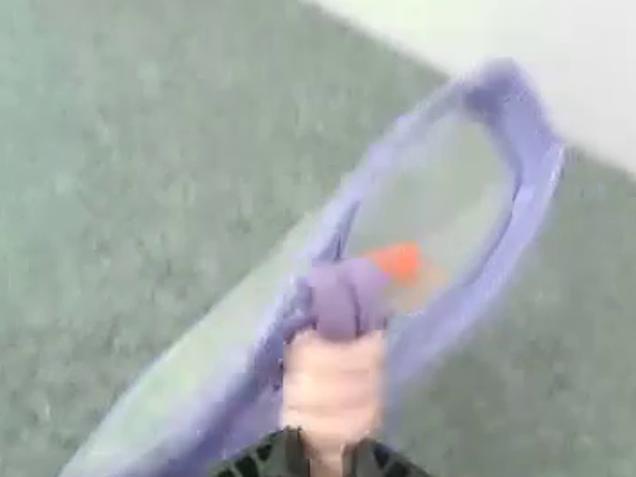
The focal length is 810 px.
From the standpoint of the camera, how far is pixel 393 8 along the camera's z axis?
1.654ft

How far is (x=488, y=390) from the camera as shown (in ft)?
1.256

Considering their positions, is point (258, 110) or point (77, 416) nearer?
point (77, 416)

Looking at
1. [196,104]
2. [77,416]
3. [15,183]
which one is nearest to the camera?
[77,416]

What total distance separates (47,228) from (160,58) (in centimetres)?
13.1

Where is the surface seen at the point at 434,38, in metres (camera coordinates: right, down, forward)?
(0.071, -0.121, 0.502)

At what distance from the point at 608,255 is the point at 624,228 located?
25 millimetres

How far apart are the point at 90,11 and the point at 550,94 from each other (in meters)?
0.271

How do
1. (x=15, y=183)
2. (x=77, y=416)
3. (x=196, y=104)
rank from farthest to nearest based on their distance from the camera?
(x=196, y=104)
(x=15, y=183)
(x=77, y=416)

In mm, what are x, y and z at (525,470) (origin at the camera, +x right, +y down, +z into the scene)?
(96, 107, 360)

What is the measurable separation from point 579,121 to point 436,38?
10.0 cm

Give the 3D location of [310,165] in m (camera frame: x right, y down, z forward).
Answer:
(-0.004, -0.039, 0.450)

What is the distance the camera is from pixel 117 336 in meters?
0.371

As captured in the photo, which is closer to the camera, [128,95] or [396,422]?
[396,422]

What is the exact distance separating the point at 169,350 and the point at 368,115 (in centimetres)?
19.1

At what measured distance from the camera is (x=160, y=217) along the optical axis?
413 mm

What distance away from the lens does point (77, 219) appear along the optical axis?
40.6 centimetres

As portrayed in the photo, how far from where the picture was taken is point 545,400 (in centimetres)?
38.4

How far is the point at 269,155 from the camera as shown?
449 mm

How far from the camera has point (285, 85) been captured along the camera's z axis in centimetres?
48.3

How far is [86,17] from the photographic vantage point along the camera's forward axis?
0.488 meters

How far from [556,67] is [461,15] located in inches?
2.50

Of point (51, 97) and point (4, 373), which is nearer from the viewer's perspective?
point (4, 373)
